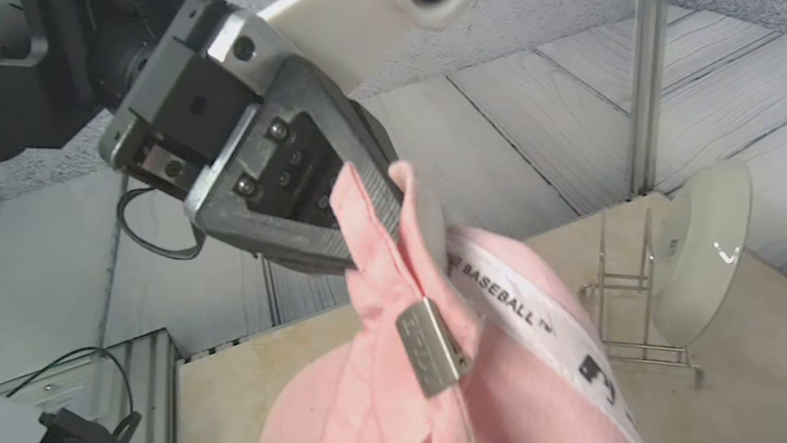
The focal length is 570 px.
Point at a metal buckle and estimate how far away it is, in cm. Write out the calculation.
Pixel: (433, 348)
Endpoints: (409, 307), (450, 388)
Apparent size = sqrt((450 - 409)^2 + (388 - 307)^2) = 91 px
Real size ≈ 2.4 cm
Distance = focal length * real size / apparent size = 570 * 2.4 / 91 = 15.0 cm
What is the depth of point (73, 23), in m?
0.24
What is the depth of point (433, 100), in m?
0.70
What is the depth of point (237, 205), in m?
0.20
